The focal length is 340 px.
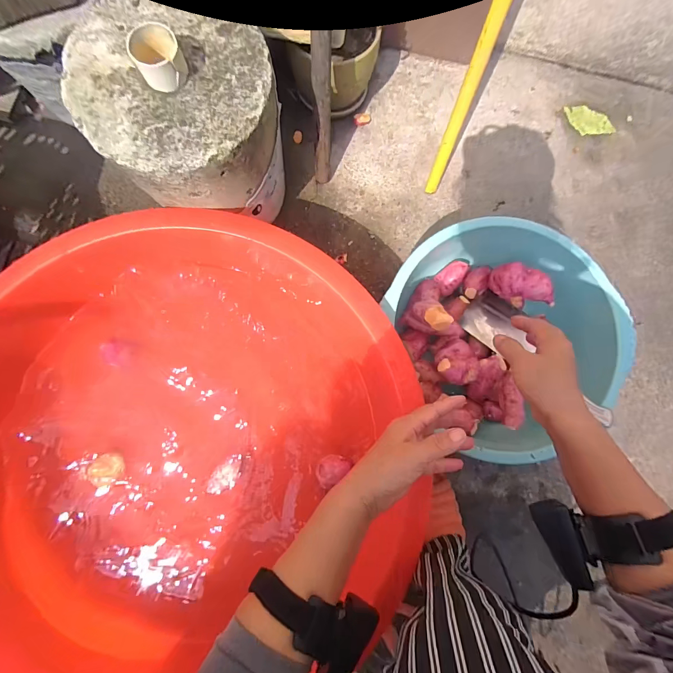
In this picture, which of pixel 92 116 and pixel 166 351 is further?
pixel 166 351

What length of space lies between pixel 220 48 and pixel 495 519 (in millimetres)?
805

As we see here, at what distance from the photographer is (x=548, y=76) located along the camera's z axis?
2.219 feet

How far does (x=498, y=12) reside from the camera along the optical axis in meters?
0.398

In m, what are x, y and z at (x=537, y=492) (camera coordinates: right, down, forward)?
(0.364, 0.283, 0.611)

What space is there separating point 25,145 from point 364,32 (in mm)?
626

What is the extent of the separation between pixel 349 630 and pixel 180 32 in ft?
2.086

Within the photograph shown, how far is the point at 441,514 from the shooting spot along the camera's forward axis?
1.813 ft

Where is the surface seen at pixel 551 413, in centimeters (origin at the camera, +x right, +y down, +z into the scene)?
(21.3, 7.6, 33.4)

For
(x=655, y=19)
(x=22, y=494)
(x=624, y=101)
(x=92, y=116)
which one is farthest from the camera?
(x=624, y=101)

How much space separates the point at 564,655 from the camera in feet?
1.795

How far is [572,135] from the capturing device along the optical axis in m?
0.681

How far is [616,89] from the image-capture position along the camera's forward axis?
682mm

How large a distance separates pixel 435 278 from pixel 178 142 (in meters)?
0.437

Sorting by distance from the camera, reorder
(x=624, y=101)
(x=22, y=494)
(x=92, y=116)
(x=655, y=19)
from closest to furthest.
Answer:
(x=92, y=116), (x=22, y=494), (x=655, y=19), (x=624, y=101)

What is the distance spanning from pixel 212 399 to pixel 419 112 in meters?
0.659

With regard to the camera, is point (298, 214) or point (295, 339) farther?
point (298, 214)

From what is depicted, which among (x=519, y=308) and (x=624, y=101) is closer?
(x=519, y=308)

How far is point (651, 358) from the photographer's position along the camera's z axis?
676mm

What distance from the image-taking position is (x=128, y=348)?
530mm

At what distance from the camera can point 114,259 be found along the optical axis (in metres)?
0.504

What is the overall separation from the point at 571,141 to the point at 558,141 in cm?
3.0

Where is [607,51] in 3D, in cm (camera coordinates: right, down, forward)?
(52.0, -54.7, 64.7)
